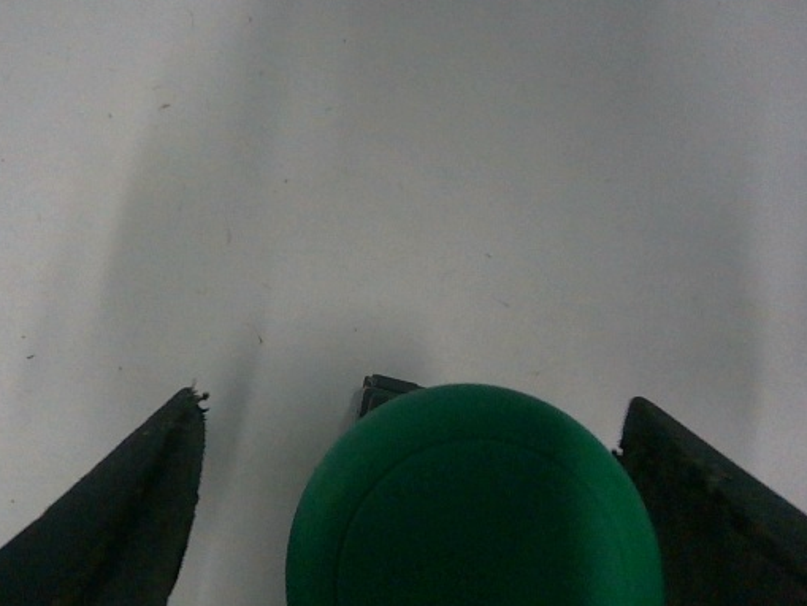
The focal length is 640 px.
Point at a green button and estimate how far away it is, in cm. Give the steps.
Location: (470, 513)
Edges: (298, 510), (644, 510)
Size in pixels = 644 - 298 = 346 px
True size ≈ 4.0 cm
Depth = focal length * true size / size in pixels = 640 * 4.0 / 346 = 7.4 cm
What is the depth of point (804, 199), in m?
0.15
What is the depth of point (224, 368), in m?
0.14
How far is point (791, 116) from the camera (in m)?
0.15
